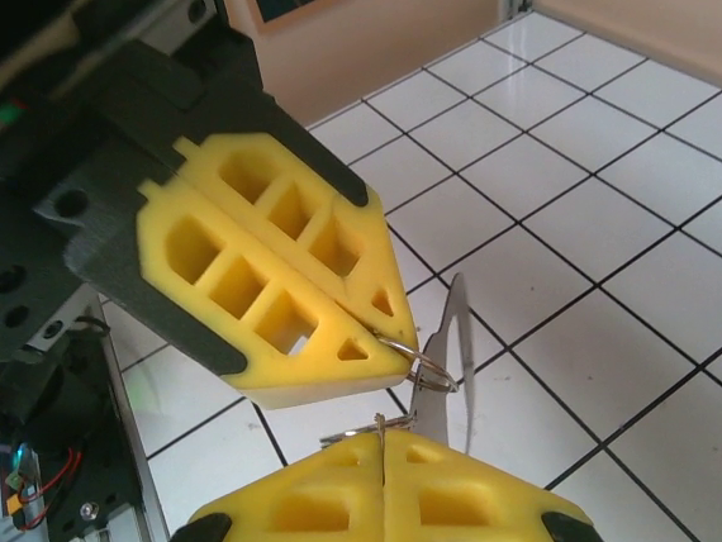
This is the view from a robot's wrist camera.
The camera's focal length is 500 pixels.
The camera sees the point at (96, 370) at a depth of 47.7 centimeters.
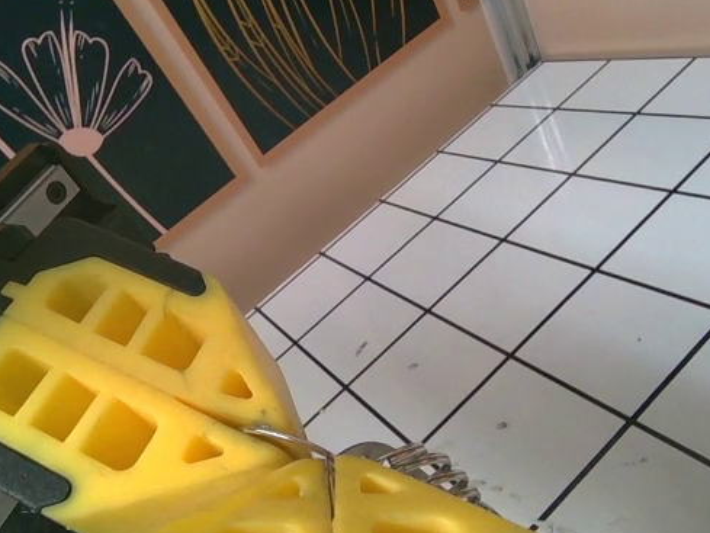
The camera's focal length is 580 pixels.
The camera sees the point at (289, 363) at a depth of 55.4 centimeters.
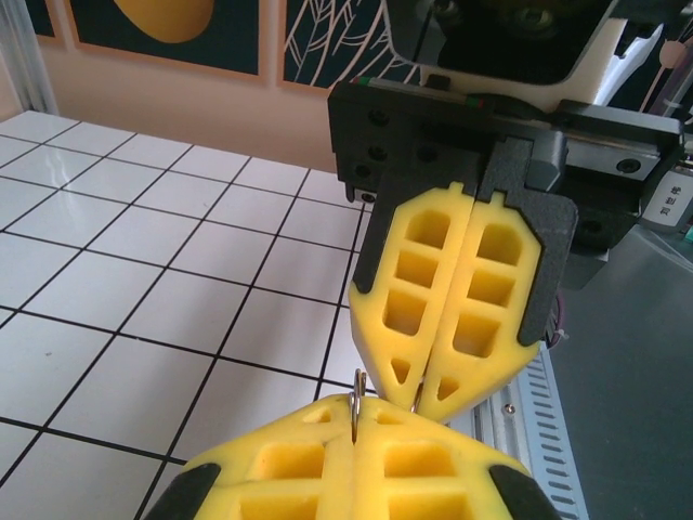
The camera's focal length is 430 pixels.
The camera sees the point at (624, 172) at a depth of 12.7 centimeters.
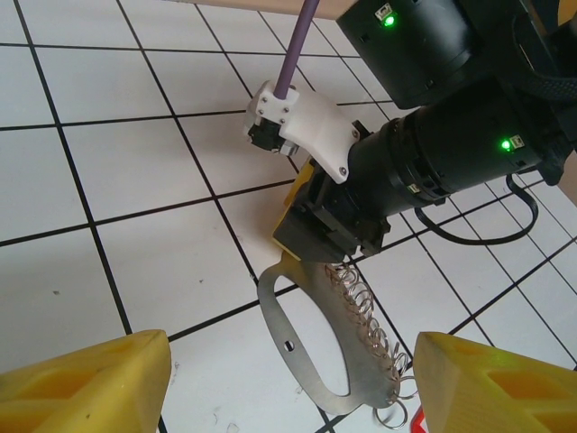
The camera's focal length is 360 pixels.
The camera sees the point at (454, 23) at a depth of 15.8 centimeters.
